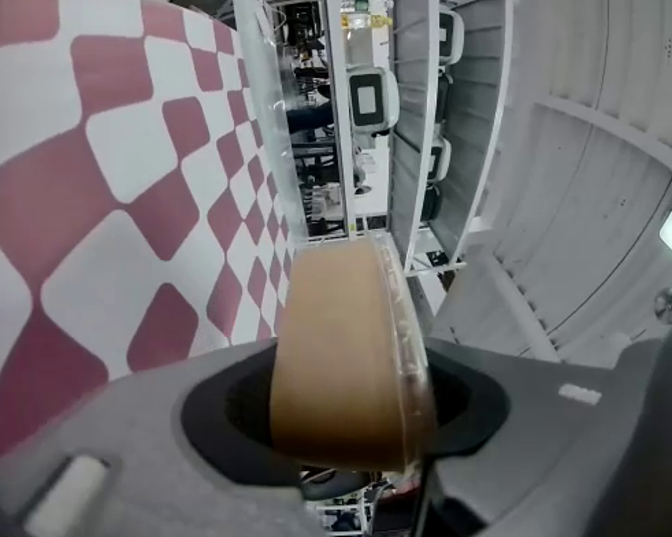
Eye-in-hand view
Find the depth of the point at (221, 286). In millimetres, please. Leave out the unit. 274
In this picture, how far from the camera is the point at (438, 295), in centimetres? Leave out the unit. 524.4
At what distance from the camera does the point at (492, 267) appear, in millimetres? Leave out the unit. 2502
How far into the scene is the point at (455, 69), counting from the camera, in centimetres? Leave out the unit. 96.2
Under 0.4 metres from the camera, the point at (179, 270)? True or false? true
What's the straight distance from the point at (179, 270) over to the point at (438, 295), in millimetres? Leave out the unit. 5879
